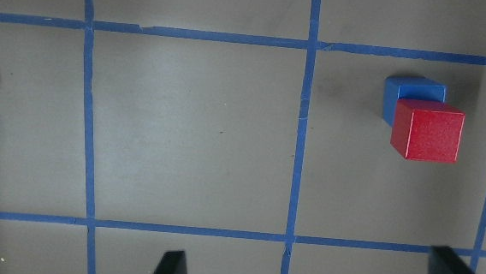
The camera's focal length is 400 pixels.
Distance from the fingertips to the blue block at pixel (398, 87): 280 millimetres.
In the gripper's frame, the red block at pixel (426, 130) sits relative to its pointing line, up or down, at 20 millimetres up.
To grasp the red block at pixel (426, 130), the jaws have to slide right.
